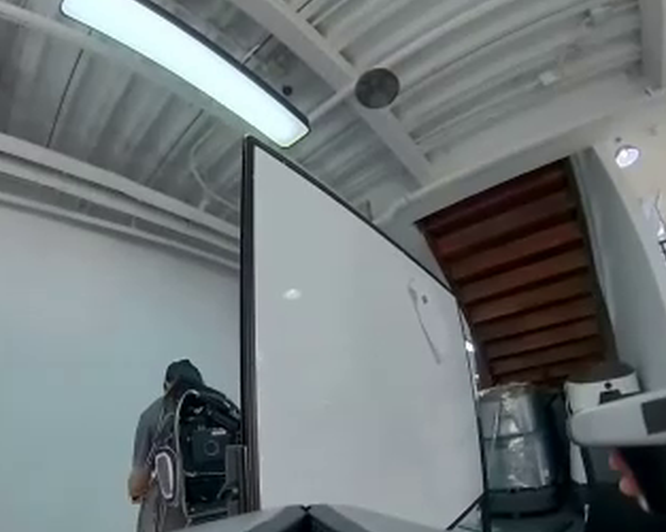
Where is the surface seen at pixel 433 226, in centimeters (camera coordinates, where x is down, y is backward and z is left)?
(-31.3, -249.2, -76.4)

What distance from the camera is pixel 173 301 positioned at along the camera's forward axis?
209.7 centimetres

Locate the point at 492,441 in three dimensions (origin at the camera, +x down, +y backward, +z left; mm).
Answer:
(1320, -2193, -1309)

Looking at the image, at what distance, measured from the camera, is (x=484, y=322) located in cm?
300.3

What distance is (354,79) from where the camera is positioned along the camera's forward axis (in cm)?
152.5

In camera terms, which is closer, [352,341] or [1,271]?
[352,341]

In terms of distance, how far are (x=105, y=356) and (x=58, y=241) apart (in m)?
0.798

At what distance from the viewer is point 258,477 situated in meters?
0.342

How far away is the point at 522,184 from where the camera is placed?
7.140ft

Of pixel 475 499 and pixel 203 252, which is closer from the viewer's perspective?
pixel 475 499

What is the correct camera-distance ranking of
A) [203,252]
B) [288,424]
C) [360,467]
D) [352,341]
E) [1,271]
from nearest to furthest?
[288,424], [360,467], [352,341], [1,271], [203,252]

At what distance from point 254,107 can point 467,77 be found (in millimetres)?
1189

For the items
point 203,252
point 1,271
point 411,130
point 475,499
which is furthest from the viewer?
point 203,252

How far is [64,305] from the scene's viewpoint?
148.9cm

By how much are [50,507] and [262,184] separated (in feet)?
6.087

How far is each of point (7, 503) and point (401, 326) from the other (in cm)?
194.4

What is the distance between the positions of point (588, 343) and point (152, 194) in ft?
12.481

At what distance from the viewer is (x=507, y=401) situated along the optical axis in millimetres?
2274

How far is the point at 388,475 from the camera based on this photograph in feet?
1.875

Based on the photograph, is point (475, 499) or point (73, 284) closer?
point (475, 499)

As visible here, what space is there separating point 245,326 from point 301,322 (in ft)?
0.391

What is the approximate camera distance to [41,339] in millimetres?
1306

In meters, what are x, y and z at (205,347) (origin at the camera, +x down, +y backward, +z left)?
(0.573, -2.136, 0.919)
